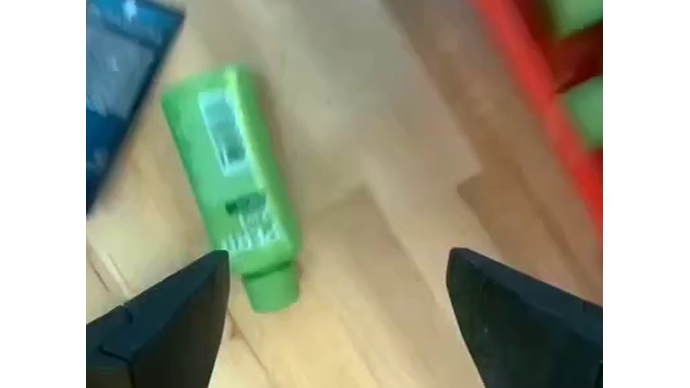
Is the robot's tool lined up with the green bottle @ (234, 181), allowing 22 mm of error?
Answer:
Nope.
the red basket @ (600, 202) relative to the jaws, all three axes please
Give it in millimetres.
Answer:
67 mm right, 16 mm up, 10 mm forward.
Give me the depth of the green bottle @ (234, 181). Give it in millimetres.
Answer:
Approx. 165 mm.
